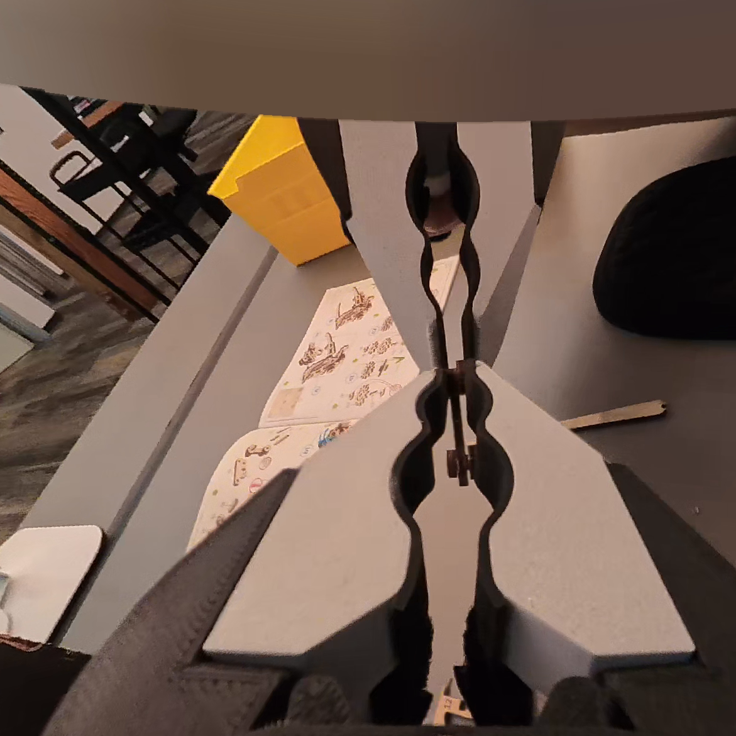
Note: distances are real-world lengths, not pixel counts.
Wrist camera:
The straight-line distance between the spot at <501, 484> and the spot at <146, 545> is 0.373 m.
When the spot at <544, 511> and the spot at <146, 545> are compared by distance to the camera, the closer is the spot at <544, 511>.
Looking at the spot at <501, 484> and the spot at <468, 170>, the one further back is the spot at <468, 170>.
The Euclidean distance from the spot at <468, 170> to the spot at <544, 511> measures 0.126 m.
